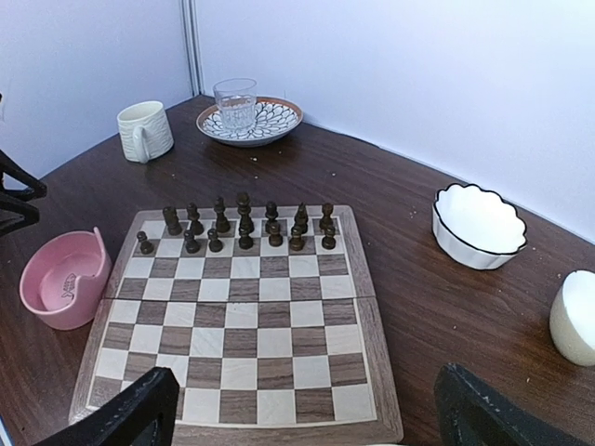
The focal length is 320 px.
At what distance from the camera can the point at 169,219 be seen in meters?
0.344

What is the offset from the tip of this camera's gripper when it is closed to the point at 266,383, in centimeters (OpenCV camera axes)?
(-3.1, 8.0, 14.4)

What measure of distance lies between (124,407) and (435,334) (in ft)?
0.999

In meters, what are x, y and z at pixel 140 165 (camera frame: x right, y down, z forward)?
(-0.294, -0.100, 0.521)

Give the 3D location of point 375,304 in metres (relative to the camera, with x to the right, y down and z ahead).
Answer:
(0.071, 0.082, 0.296)

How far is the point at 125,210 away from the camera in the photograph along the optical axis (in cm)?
42.8

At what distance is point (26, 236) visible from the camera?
0.376 metres

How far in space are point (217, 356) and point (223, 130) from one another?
1.504ft

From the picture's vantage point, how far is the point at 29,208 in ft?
0.726

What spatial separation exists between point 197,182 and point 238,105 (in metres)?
0.173

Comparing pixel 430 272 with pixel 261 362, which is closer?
pixel 261 362

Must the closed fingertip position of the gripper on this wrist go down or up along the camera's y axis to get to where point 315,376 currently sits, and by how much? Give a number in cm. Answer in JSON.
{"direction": "down", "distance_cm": 7.6}

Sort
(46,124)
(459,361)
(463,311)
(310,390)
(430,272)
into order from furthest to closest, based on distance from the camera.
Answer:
(46,124) → (430,272) → (463,311) → (459,361) → (310,390)

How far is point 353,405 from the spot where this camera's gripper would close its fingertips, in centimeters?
16.6

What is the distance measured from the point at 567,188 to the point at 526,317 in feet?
0.907

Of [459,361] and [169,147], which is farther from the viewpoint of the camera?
[169,147]

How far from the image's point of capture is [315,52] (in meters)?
0.568

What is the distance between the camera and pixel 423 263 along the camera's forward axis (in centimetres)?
36.8

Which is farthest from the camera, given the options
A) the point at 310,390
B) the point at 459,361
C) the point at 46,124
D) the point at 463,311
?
the point at 46,124

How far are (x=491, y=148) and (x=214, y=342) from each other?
513 mm

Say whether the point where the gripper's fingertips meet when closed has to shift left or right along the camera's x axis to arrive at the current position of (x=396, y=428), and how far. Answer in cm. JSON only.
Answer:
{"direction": "right", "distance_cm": 7.3}

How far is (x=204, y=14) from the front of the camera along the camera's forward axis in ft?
2.167

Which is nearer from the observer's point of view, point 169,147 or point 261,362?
point 261,362

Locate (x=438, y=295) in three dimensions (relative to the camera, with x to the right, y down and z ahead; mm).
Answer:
(156, 86, 331)

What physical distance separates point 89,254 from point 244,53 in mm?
558

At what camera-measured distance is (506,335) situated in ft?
0.942

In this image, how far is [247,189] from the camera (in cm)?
46.8
